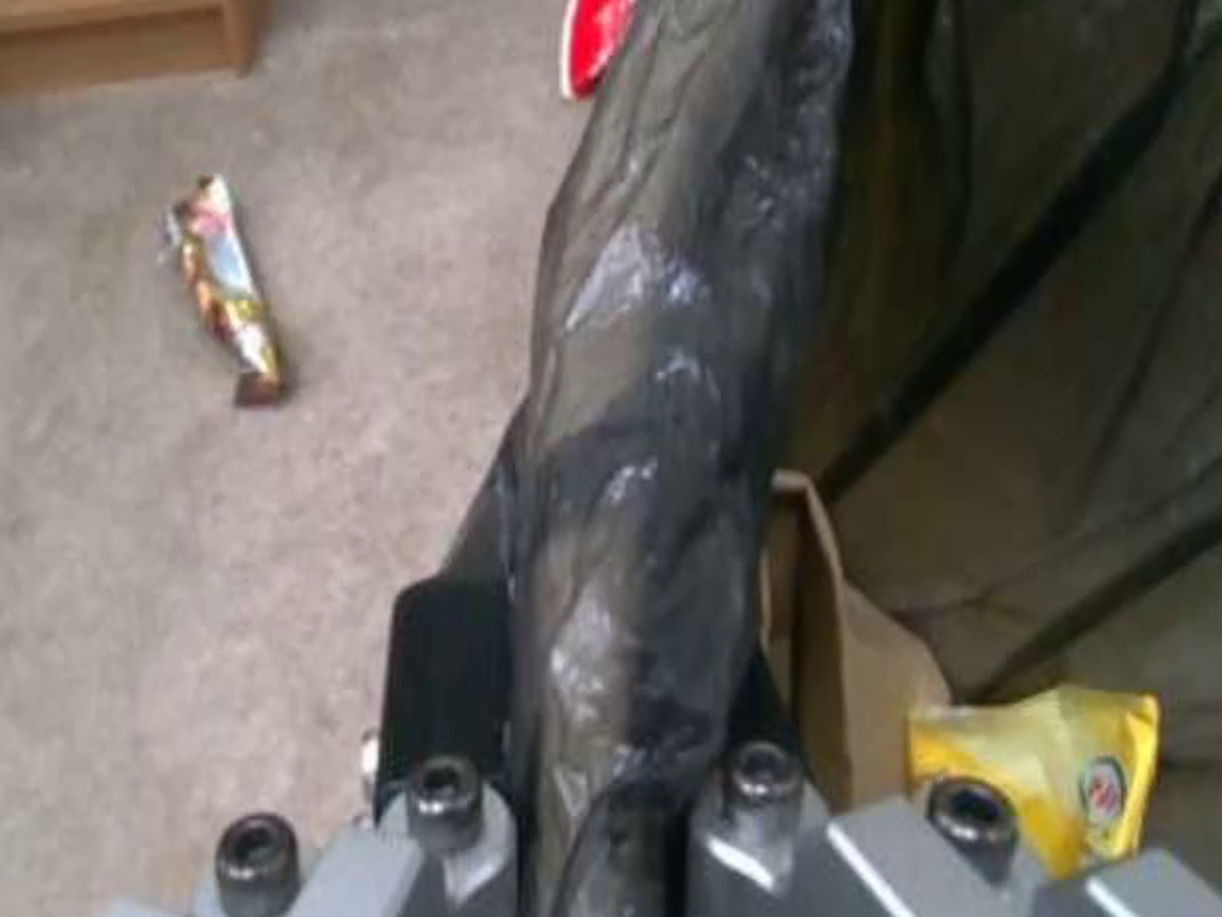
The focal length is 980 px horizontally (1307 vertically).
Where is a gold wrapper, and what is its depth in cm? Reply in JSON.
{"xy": [232, 309], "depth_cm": 74.3}
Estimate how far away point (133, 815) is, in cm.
57.6
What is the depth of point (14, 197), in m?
0.899
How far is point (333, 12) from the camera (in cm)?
101.6
